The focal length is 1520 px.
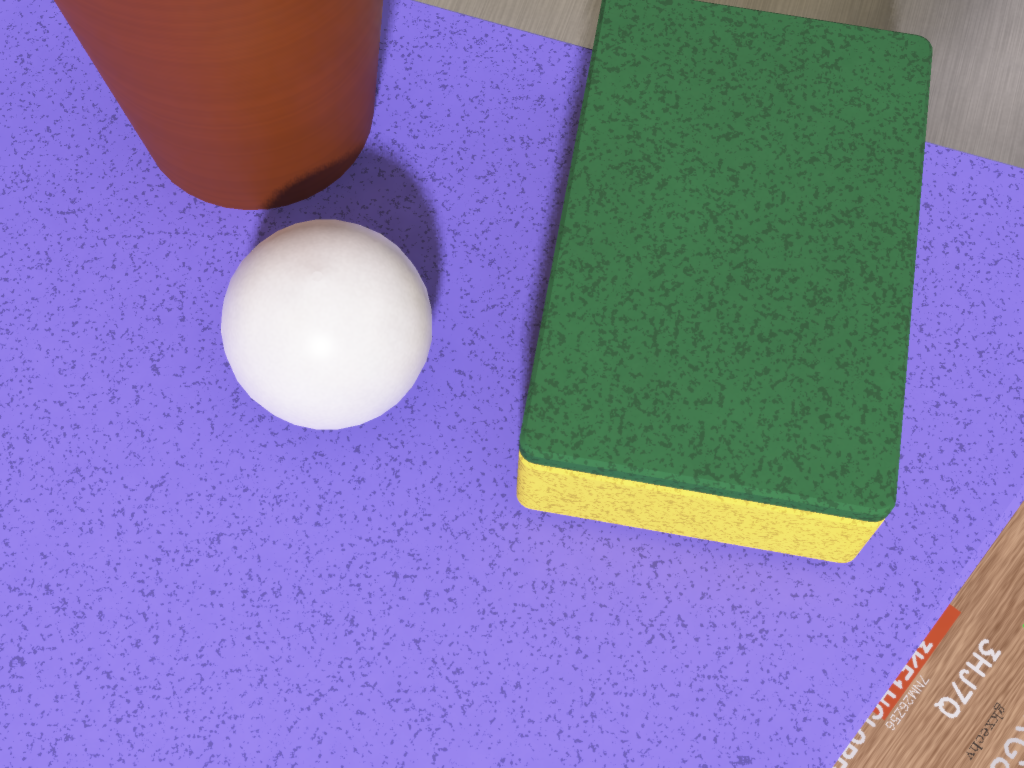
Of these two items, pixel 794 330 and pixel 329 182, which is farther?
pixel 329 182

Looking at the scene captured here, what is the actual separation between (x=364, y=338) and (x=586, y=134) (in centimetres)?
6.5

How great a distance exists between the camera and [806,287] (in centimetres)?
30.1

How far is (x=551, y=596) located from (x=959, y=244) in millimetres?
125

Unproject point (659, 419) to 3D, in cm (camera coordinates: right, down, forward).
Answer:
(2.8, 0.7, 28.9)

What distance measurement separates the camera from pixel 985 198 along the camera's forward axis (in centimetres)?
34.9

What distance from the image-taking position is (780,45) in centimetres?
32.4

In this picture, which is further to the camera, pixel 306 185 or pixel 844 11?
pixel 844 11

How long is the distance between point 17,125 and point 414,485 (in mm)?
129

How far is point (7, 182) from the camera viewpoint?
0.347 m

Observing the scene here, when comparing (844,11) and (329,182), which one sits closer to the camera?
(329,182)

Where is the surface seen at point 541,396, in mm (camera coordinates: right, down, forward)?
(6, 2, 291)

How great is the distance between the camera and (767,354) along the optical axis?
0.967 ft

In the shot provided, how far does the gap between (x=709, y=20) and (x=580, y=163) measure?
0.150ft

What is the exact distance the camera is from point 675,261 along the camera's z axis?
303mm

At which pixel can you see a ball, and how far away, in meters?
(326,324), 0.289 meters

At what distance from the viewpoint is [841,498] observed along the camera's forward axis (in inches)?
11.16

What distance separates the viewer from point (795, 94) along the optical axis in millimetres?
319
